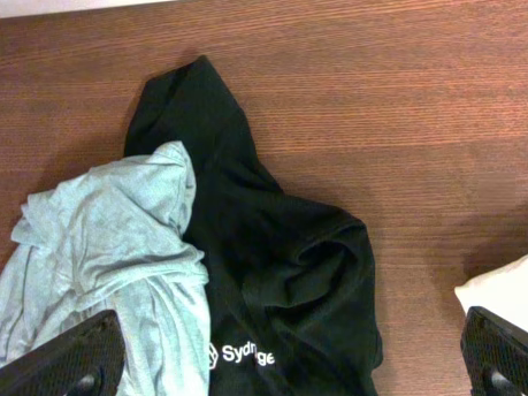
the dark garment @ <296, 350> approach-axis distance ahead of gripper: 0.14 meters
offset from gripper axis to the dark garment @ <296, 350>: Right by 0.00 meters, down by 0.16 meters
